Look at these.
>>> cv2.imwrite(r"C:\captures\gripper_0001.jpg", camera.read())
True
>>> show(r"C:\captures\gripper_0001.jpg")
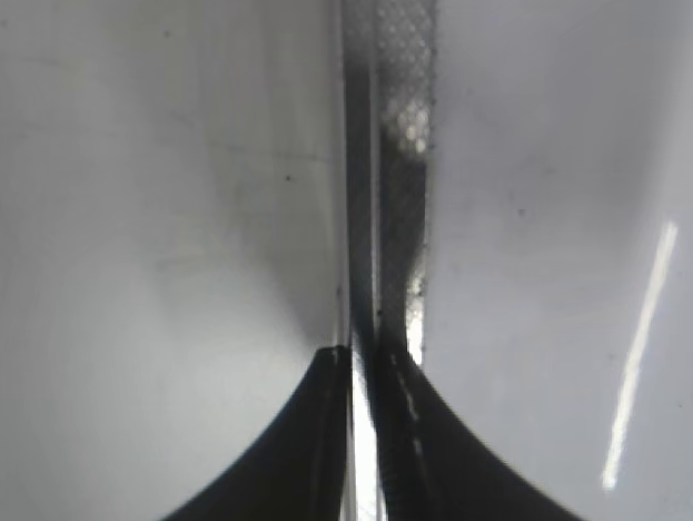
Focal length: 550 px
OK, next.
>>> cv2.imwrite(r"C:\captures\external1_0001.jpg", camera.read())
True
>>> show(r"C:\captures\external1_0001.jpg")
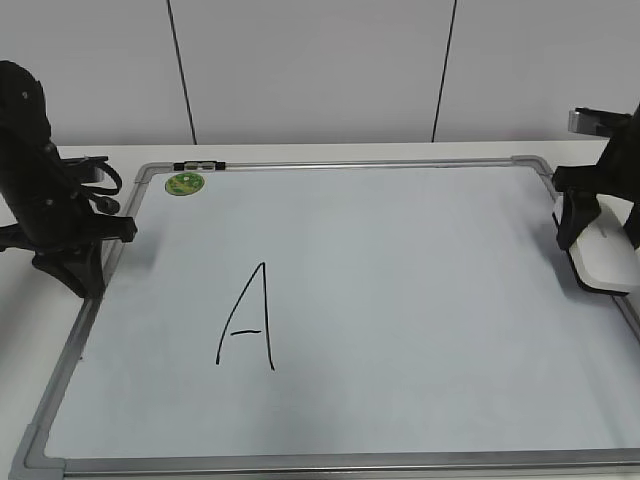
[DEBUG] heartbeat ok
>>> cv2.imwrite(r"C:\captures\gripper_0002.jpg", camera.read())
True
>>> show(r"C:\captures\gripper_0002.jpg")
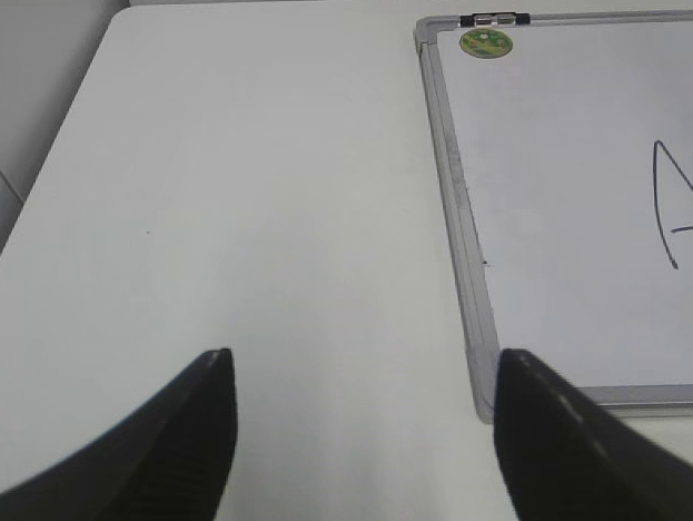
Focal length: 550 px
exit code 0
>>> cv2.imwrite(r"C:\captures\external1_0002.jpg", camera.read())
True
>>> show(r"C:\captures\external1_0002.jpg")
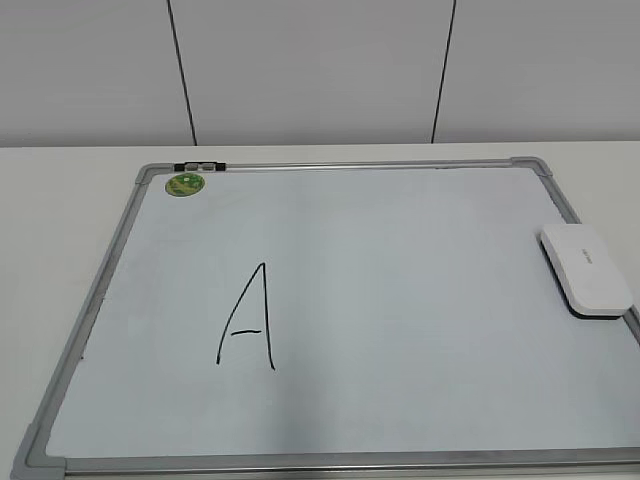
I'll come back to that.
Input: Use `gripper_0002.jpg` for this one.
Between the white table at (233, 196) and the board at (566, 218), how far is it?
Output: 0.274 meters
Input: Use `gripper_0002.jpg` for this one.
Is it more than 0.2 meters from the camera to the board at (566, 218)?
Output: yes
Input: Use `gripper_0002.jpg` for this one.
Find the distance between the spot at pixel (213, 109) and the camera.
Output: 0.537 meters
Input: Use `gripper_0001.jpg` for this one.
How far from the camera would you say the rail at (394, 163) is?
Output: 0.104 meters
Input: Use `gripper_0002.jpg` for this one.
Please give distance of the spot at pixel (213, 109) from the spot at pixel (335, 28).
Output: 0.188 meters
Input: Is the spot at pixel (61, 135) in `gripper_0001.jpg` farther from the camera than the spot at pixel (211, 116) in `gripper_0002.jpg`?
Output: no
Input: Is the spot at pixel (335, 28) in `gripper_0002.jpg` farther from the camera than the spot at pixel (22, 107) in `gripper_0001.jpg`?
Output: yes
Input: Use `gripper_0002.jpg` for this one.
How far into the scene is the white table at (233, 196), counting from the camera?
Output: 0.467 meters
